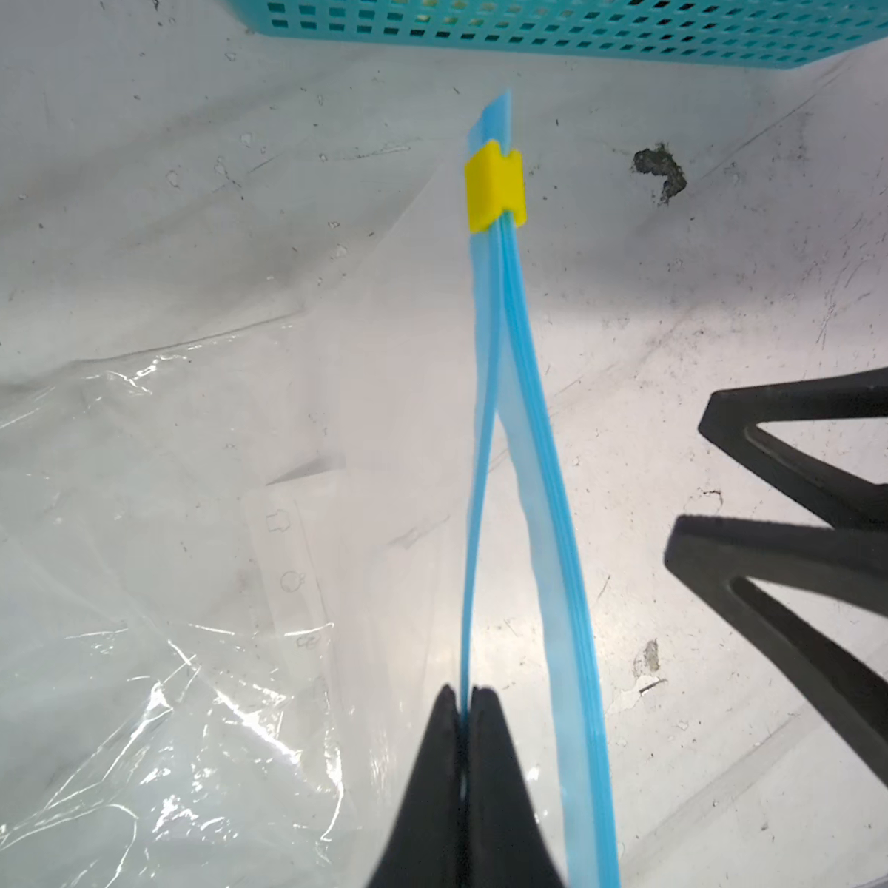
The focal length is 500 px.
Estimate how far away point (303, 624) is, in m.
0.23
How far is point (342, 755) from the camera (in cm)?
24.3
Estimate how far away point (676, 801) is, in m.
0.29
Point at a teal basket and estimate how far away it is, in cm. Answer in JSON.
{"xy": [735, 32], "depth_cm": 21.1}
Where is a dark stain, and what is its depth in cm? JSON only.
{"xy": [652, 158], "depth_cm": 25.3}
